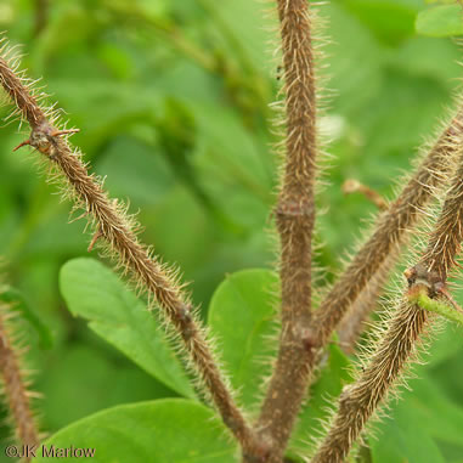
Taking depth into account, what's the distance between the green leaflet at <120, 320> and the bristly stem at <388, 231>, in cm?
6.5cm

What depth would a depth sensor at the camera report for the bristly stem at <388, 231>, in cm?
21.9cm

